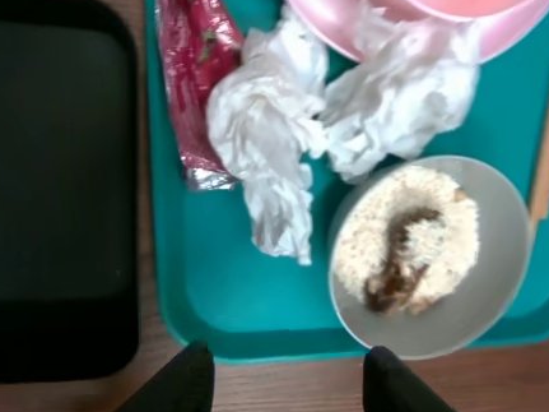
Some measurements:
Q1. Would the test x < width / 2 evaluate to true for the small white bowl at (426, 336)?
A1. No.

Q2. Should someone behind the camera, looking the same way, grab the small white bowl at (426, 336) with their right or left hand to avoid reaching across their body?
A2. Right.

